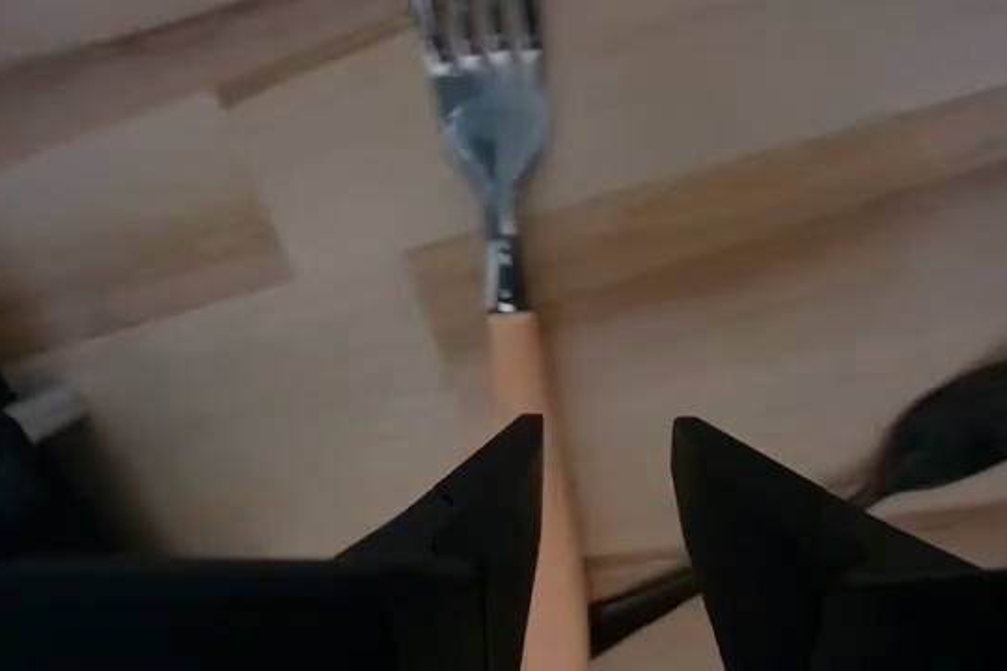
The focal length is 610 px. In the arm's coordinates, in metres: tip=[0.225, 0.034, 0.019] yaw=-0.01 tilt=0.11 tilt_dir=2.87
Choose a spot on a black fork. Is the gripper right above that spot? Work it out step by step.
Black fork: at (1006, 403)
Going straight down, the gripper lands at: (620, 372)
Offset right in the image: about 0.085 m
Offset up in the image: about -0.003 m
Image right, in the arm's axes = (cos(yaw), sin(yaw)) = (cos(-0.01), sin(-0.01)) = (1.000, -0.010)
Image up, in the arm's axes = (-sin(yaw), cos(yaw)) = (0.010, 1.000)
Move = offset right * image right + offset up * image up = 0.085 * (1.000, -0.010) + (-0.003) * (0.010, 1.000) = (0.085, -0.004) m
Target = tip + move = (0.225, 0.034) + (0.085, -0.004) = (0.310, 0.030) m
Length of the move = sqrt(0.085^2 + (-0.004)^2) = 0.085 m
Lined up (within 0.02 m)? 0.085 >= 0.02, so no
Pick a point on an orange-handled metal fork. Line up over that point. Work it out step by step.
Orange-handled metal fork: at (513, 355)
Going straight down, the gripper lands at: (620, 372)
Offset right in the image: about -0.026 m
Offset up in the image: about 0.003 m
Image right, in the arm's axes = (cos(yaw), sin(yaw)) = (cos(-0.01), sin(-0.01)) = (1.000, -0.010)
Image up, in the arm's axes = (-sin(yaw), cos(yaw)) = (0.010, 1.000)
Move = offset right * image right + offset up * image up = -0.026 * (1.000, -0.010) + 0.003 * (0.010, 1.000) = (-0.026, 0.003) m
Target = tip + move = (0.225, 0.034) + (-0.026, 0.003) = (0.199, 0.037) m
Length of the move = sqrt((-0.026)^2 + 0.003^2) = 0.026 m
Lined up to begin with (within 0.02 m)? 0.026 >= 0.02, so no
